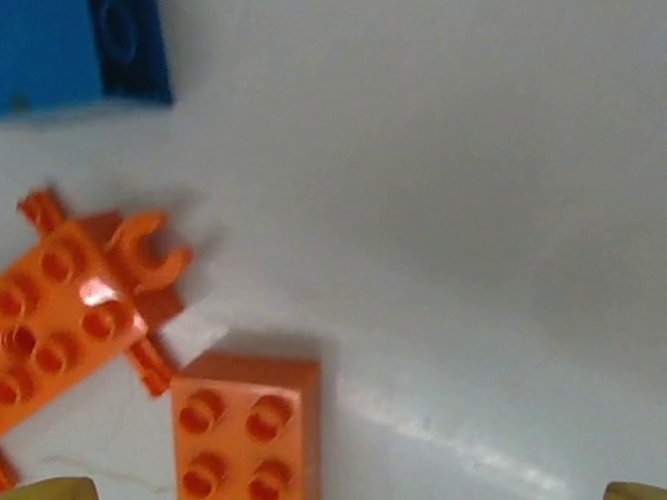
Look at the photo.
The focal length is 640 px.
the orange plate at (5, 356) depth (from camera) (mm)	153
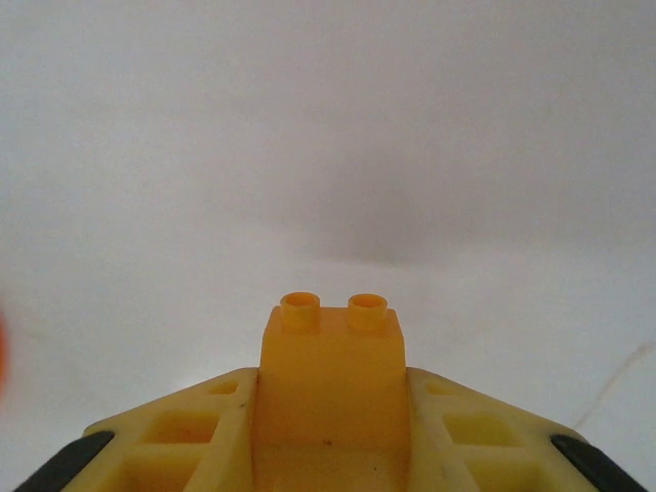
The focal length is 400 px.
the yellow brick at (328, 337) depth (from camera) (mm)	89
